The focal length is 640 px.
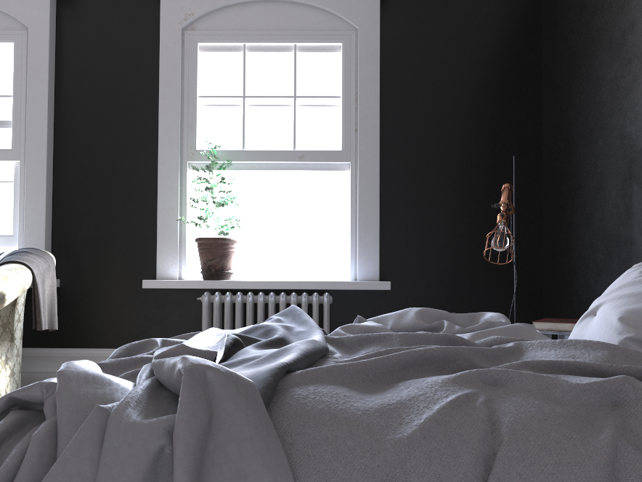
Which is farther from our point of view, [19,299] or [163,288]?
[163,288]

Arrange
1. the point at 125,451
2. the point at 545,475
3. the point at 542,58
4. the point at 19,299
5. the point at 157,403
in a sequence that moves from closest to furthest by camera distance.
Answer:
the point at 125,451 < the point at 545,475 < the point at 157,403 < the point at 19,299 < the point at 542,58

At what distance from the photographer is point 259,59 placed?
5.45 m

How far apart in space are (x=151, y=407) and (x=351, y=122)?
14.2 ft

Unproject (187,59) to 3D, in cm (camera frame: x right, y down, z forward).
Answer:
(-112, -153, 542)

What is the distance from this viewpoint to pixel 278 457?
4.14 feet

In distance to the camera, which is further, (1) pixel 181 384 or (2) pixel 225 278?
(2) pixel 225 278

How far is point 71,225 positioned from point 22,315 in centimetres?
118

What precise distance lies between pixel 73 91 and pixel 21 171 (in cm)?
82

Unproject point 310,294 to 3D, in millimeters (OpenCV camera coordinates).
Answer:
(-90, 454, 5429)

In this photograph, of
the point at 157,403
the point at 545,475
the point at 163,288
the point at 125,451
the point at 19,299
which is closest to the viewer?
the point at 125,451

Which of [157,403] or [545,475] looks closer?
[545,475]

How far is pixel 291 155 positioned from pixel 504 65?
1.98 metres

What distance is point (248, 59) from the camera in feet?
17.9

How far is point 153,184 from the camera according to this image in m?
5.46

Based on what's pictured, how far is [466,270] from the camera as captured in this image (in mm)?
5463

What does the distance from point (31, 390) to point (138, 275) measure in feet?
13.4

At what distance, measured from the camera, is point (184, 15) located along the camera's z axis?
541cm

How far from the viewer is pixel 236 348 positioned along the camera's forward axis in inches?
83.5

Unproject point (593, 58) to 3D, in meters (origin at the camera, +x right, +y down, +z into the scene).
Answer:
(1.89, -1.27, 4.56)

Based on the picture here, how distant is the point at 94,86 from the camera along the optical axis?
5502mm

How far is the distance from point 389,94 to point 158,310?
269 centimetres

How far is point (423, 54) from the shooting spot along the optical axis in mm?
5559
